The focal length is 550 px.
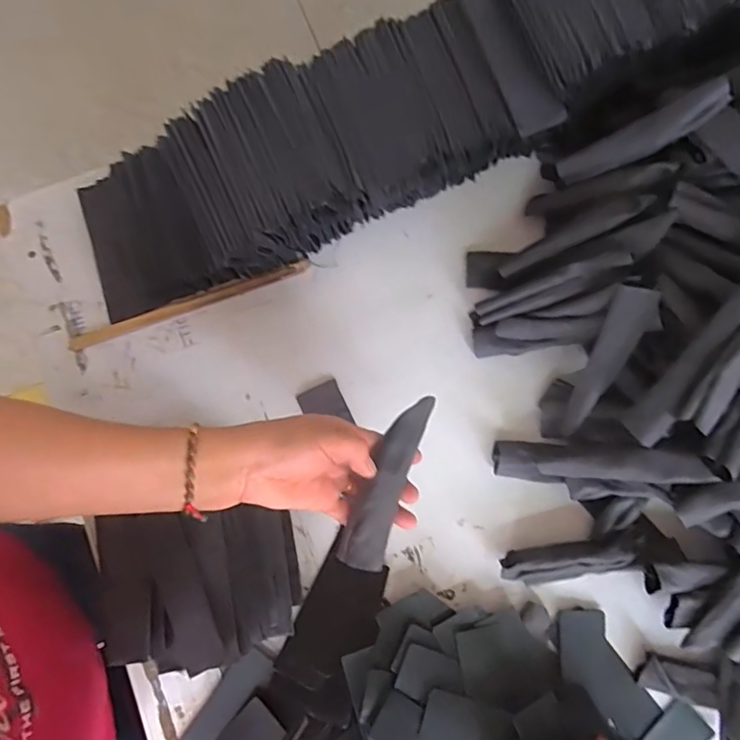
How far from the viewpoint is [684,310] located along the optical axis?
0.491m

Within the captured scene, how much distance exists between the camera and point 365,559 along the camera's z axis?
425 millimetres

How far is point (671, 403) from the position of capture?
1.465ft

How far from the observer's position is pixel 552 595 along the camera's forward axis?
1.719 feet

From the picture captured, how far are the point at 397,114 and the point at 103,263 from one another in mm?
352

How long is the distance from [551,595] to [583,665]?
74 millimetres

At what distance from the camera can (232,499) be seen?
405mm

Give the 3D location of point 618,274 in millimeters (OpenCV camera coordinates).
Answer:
(225, -85, 505)

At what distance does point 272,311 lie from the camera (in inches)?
24.23

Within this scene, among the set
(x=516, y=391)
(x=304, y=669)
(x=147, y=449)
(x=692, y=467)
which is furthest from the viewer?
(x=516, y=391)

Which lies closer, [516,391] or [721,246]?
[721,246]

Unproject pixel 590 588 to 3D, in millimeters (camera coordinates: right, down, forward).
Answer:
(214, 212, 516)

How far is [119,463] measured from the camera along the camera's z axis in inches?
14.50

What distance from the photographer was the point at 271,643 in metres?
0.520

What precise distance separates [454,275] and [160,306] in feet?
1.051

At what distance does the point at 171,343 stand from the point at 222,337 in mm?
57

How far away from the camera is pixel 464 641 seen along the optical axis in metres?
0.498

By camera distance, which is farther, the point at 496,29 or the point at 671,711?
the point at 496,29

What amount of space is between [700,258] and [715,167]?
0.091 m

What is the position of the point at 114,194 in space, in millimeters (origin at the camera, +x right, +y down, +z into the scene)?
(-281, -191, 640)

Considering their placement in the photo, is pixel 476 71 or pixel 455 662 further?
pixel 476 71

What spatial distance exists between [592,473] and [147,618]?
0.425m

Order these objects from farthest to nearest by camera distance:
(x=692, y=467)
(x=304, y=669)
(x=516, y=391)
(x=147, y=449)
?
(x=516, y=391)
(x=304, y=669)
(x=692, y=467)
(x=147, y=449)
